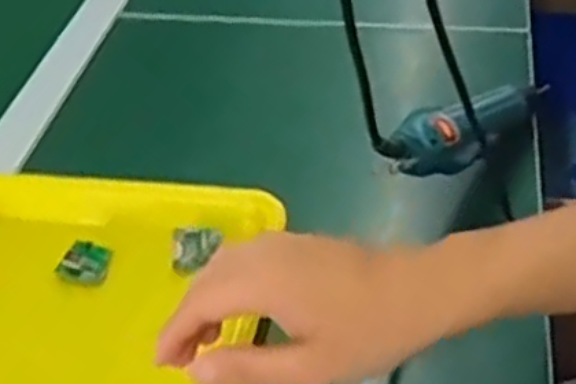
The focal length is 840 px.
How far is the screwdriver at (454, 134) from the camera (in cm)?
61.8
